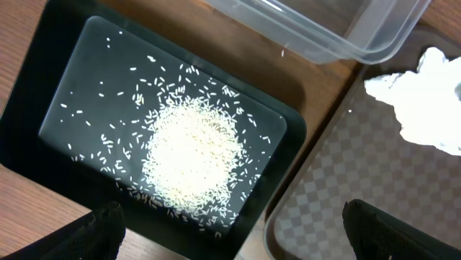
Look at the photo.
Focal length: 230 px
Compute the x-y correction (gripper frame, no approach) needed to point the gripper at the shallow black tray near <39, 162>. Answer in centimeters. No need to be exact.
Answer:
The sideways and vertical offset from the gripper's axis to the shallow black tray near <39, 162> is 21 cm left and 7 cm down.
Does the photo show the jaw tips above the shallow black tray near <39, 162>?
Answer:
No.
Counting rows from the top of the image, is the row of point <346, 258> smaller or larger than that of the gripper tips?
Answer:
The row number is larger for point <346, 258>.
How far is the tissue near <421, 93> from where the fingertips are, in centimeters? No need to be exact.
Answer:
Approximately 26 cm.
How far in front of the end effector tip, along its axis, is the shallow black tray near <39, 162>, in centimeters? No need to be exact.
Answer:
The shallow black tray near <39, 162> is 14 cm ahead.
